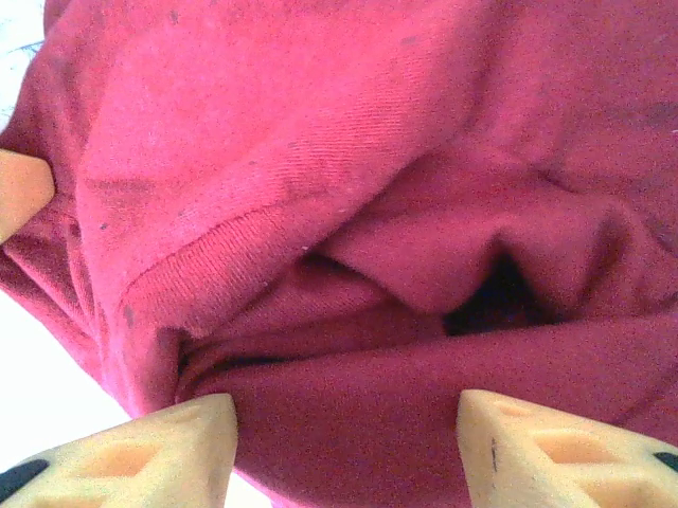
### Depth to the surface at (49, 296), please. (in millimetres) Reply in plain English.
The surface at (49, 296) has a depth from the camera of 154 millimetres.

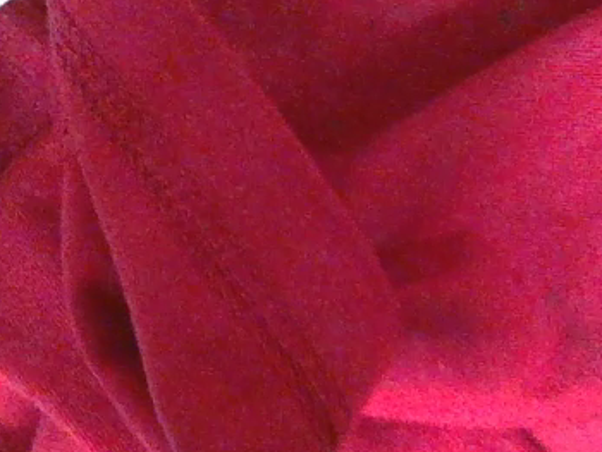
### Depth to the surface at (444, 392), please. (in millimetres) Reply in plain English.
The surface at (444, 392) has a depth from the camera of 129 millimetres.

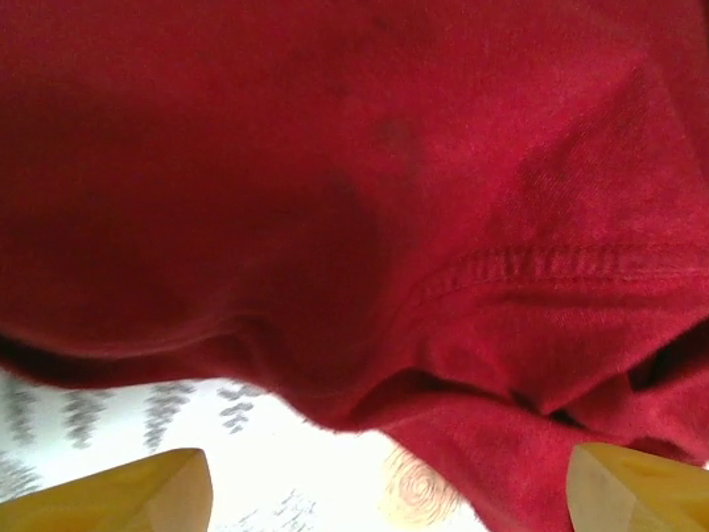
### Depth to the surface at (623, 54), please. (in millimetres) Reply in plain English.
The surface at (623, 54) has a depth from the camera of 115 millimetres.

